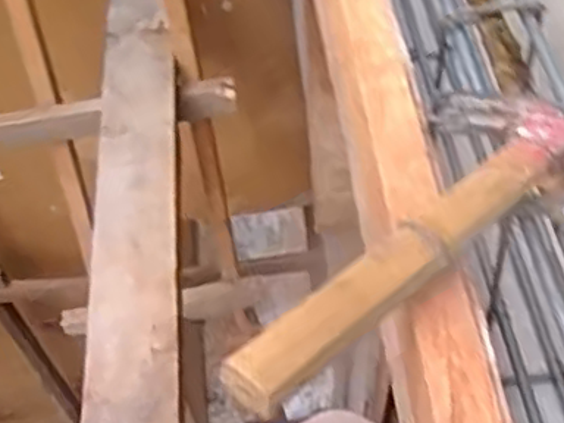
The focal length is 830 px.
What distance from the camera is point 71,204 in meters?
2.156

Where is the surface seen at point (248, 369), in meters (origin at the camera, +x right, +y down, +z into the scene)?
(-0.013, 0.063, 0.332)

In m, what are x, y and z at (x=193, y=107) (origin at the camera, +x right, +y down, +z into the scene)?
(-0.151, -0.176, 1.414)

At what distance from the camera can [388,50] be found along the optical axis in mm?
504

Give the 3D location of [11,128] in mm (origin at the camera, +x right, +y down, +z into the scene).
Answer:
(-469, -144, 1439)

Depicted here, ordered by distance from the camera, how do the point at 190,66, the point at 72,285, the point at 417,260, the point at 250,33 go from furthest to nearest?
the point at 72,285
the point at 250,33
the point at 190,66
the point at 417,260

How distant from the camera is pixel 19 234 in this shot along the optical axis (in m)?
2.228

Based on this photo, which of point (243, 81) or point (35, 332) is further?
point (35, 332)

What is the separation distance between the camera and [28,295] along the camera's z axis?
2346 mm

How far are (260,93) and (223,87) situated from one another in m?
0.675

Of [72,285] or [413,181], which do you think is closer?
[413,181]

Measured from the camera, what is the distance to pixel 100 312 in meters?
1.098

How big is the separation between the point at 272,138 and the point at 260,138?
31mm

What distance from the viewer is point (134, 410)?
3.283ft

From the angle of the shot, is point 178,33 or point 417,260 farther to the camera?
point 178,33

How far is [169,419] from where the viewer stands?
3.232 feet

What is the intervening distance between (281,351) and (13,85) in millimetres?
1574

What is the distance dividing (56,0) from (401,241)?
138.8cm

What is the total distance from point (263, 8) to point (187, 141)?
0.396 m

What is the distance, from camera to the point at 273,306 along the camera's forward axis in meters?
1.874

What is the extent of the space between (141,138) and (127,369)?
1.310 feet

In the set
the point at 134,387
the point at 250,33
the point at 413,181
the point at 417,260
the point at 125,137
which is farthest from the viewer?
the point at 250,33

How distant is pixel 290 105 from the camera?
84.13 inches
